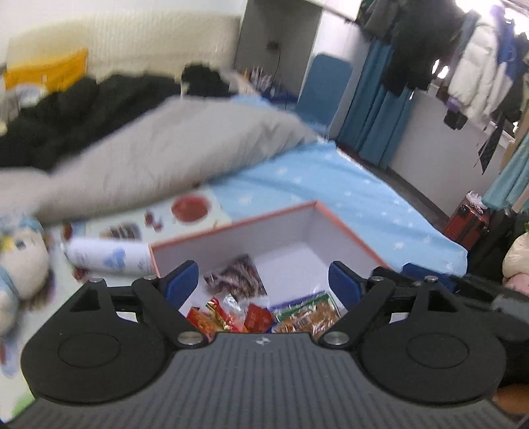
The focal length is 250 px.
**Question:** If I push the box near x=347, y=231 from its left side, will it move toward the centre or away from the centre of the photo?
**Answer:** away from the centre

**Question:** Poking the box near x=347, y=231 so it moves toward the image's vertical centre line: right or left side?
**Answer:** right

